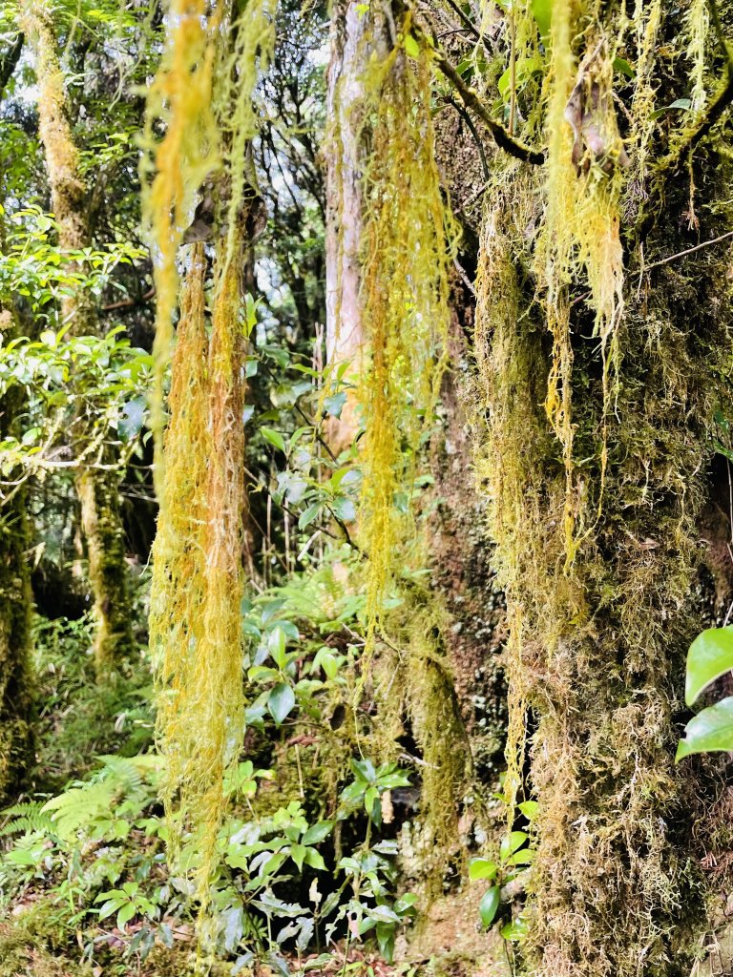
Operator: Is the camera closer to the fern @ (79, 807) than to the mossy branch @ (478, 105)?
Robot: nope
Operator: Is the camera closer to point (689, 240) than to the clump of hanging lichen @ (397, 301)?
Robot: nope
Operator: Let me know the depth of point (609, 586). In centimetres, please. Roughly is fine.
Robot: 138 centimetres
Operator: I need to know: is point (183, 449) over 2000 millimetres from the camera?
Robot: nope
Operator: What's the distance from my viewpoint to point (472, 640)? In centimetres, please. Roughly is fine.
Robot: 206 centimetres
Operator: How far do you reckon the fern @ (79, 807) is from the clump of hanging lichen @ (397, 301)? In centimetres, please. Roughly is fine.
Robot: 167 centimetres
